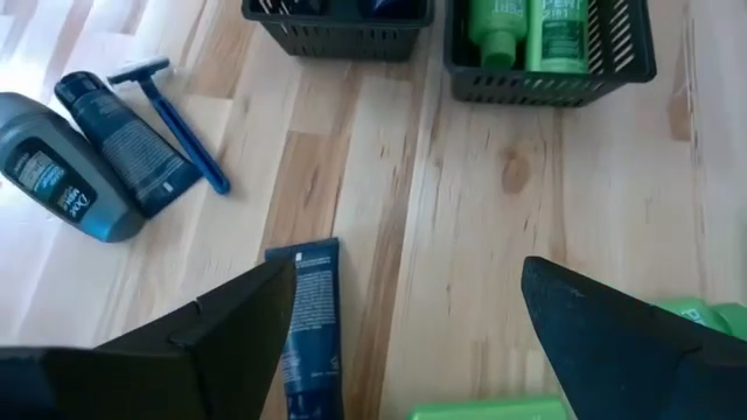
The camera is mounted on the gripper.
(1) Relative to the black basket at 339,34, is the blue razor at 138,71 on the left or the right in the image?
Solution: Left
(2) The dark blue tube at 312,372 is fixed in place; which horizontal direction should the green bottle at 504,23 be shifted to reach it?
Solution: Left
